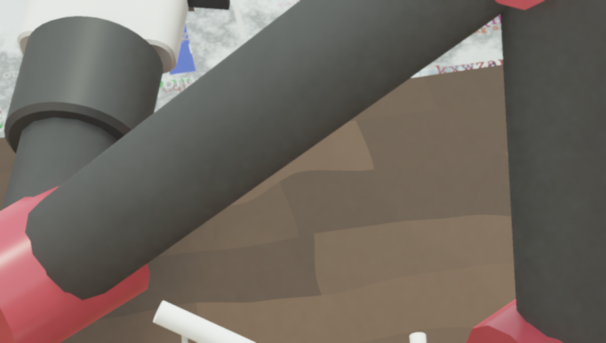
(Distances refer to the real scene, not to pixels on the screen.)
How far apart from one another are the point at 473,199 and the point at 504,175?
0.086 feet

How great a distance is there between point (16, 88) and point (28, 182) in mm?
60

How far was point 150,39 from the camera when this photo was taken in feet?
3.412

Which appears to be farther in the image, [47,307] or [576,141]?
[47,307]

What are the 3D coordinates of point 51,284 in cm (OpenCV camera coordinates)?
(-11.7, 5.3, 95.2)

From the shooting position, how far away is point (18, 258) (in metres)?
0.949

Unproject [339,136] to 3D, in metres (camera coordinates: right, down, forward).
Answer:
(0.022, -0.020, 1.198)

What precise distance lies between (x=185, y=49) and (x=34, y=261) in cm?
166.6

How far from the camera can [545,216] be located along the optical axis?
0.868 m

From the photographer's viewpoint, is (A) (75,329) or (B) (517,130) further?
(A) (75,329)

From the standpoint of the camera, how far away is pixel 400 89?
4.012 ft

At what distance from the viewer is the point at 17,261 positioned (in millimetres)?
948

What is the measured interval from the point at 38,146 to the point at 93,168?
74 millimetres

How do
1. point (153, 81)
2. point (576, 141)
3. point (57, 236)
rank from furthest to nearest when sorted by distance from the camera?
point (153, 81) > point (57, 236) > point (576, 141)

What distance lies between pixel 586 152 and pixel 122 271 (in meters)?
0.231

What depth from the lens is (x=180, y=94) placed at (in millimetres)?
902

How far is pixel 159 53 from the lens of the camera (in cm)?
104.6

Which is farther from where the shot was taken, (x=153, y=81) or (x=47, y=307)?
(x=153, y=81)

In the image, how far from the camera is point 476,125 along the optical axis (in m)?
1.202

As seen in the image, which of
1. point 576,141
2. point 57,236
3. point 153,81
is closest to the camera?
point 576,141

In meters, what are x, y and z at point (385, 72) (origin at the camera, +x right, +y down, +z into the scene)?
(0.034, -0.040, 0.834)

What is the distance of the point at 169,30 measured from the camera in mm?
1046

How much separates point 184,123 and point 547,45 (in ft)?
0.557
